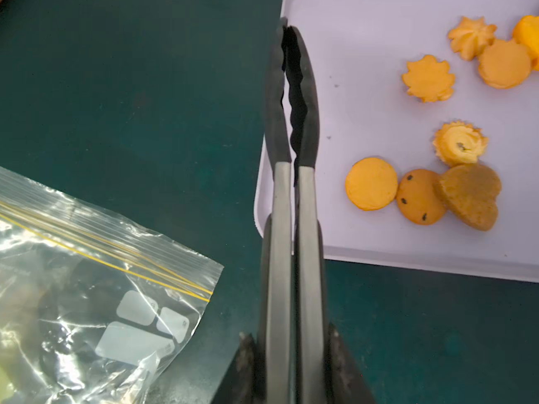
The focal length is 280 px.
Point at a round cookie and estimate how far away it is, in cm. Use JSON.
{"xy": [421, 206], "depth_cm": 23.1}
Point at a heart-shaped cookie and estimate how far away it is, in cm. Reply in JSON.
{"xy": [468, 185], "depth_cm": 22.5}
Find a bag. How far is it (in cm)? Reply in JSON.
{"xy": [102, 326], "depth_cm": 22.1}
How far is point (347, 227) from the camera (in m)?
0.234
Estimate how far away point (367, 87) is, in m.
0.269
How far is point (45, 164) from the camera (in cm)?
28.0
